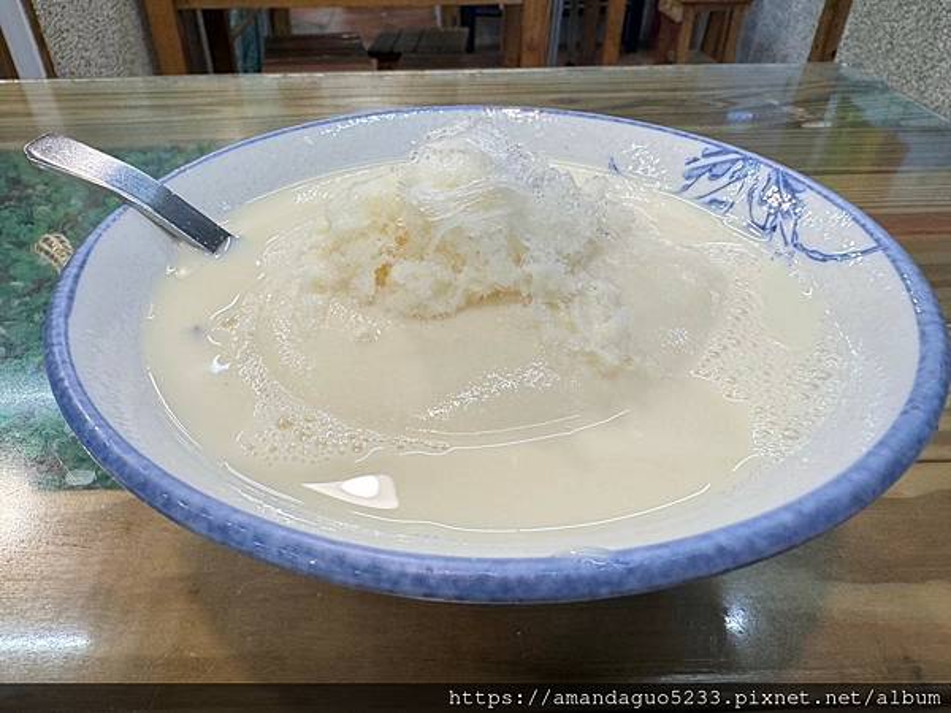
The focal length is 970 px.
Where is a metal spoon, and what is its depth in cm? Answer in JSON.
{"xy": [129, 189], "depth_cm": 22.5}
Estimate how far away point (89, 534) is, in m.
0.19
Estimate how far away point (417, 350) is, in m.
0.20
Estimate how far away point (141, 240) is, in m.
0.22
